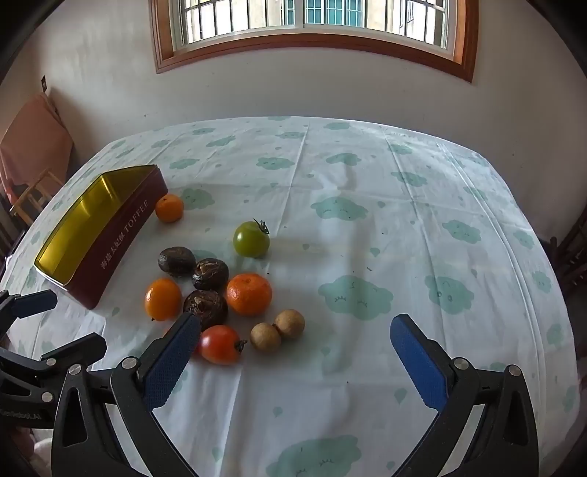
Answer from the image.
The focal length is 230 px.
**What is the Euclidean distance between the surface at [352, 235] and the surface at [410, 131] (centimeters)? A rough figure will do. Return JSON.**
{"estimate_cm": 45}

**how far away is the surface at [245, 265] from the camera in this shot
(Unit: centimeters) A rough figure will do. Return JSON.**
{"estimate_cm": 23}

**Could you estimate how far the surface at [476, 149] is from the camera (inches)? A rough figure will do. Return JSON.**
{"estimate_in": 30}

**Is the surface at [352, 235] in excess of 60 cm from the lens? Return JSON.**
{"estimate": false}

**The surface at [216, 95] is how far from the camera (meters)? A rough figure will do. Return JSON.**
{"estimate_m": 0.89}

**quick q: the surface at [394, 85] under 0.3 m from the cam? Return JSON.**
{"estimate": false}

